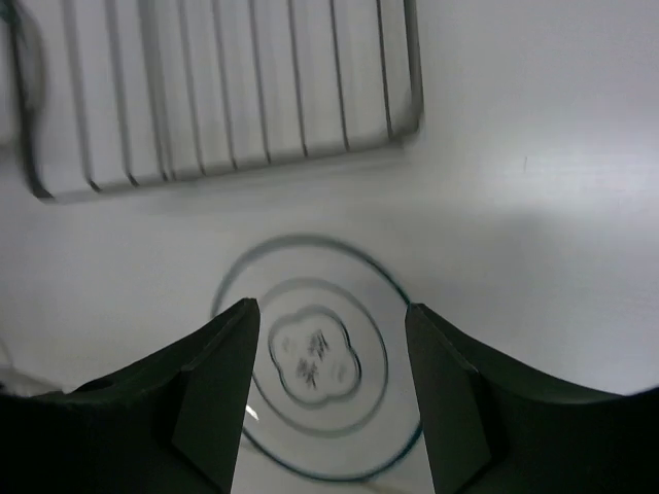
Question: For this image, determine the depth of point [349, 237]. In inches, please. Reply in plain English.
Answer: It's 10.8 in away.

Question: How far off is point [99, 230] from point [296, 32]? In inches, please. Reply in plain English.
Answer: Around 10.3 in, point to point.

Question: How far does the camera sit from point [34, 329]? In inches, please. Reply in plain English.
Answer: Maybe 17.6 in.

Question: i need the depth for point [80, 157]
In inches, please. Reply in plain English.
Answer: Estimated at 15.1 in.

Question: distance point [34, 329] and point [126, 178]
In inches, please. Reply in plain English.
Answer: I'd say 9.1 in.

Question: Depth reading at point [439, 82]? In inches, please. Reply in plain English.
Answer: Close to 9.4 in.

Question: Does point [296, 32] appear closer to the camera than point [126, 178] in this picture?
Answer: yes

